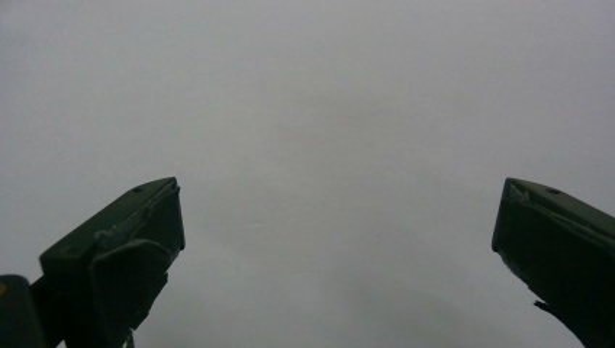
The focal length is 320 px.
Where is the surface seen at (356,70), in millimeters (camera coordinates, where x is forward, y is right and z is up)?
(217, 34, 71)

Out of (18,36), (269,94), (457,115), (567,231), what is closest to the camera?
(567,231)

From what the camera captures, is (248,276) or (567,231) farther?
(248,276)

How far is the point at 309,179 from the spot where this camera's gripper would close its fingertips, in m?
0.070

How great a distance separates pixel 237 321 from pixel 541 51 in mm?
251

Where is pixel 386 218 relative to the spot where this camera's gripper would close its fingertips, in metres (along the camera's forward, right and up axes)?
(0.054, 0.033, -0.017)

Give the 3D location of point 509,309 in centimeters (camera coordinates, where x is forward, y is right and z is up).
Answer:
(14.1, 9.1, -6.1)

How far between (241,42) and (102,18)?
0.144 meters

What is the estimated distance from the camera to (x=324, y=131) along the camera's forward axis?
0.643ft

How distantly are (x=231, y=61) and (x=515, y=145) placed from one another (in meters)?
0.196

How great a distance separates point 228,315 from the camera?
15.2cm

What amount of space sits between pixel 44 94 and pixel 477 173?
30.9 centimetres

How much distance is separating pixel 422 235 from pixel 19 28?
0.382 m

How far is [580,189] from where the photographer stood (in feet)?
0.535

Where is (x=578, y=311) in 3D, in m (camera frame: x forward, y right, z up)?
(0.065, 0.056, -0.029)

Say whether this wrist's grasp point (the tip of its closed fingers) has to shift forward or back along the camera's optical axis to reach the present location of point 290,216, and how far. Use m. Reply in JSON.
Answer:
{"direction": "forward", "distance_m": 0.059}

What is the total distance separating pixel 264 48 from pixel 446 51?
13.0cm

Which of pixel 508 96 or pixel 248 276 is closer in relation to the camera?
pixel 248 276

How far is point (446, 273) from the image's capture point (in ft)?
0.495

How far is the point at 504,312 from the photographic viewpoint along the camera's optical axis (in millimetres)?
141

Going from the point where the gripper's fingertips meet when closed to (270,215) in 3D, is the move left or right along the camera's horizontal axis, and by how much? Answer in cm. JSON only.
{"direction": "left", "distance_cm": 2.9}

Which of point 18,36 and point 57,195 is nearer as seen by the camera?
point 57,195

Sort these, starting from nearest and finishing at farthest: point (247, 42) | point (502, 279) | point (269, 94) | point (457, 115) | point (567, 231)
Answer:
point (567, 231) < point (502, 279) < point (457, 115) < point (269, 94) < point (247, 42)

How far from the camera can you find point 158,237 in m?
0.079

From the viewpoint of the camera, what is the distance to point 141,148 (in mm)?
204

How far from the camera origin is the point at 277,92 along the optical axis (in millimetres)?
215

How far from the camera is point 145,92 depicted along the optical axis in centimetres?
22.9
